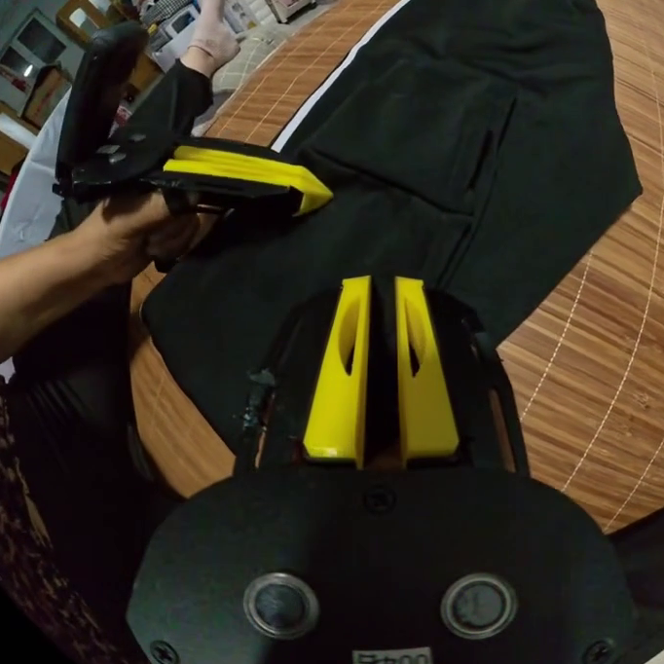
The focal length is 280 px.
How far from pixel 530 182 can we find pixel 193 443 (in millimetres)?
426

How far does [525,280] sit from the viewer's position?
156mm

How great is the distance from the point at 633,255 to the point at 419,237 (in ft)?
0.627

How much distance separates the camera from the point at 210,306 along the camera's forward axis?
242 millimetres

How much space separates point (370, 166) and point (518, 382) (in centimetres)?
20.4

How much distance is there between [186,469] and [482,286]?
379 millimetres

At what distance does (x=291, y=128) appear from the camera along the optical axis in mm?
248

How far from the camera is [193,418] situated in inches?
11.76

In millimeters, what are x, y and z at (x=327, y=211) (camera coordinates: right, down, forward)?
(-6, -96, 210)

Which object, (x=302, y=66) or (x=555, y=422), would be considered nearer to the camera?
(x=555, y=422)

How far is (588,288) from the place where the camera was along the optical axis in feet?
0.483

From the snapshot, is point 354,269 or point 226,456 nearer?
point 354,269

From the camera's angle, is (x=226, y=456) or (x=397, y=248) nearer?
(x=397, y=248)

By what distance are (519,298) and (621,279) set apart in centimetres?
10.2

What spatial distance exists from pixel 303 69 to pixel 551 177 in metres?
0.382

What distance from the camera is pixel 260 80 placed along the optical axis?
327mm

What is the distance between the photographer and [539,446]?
15.8 centimetres

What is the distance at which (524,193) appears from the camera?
154 millimetres

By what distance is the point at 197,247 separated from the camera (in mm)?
259

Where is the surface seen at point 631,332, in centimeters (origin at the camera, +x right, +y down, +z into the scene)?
(22.8, 1.0, 12.8)

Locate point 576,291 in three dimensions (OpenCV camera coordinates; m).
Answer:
(0.185, -0.026, 0.152)
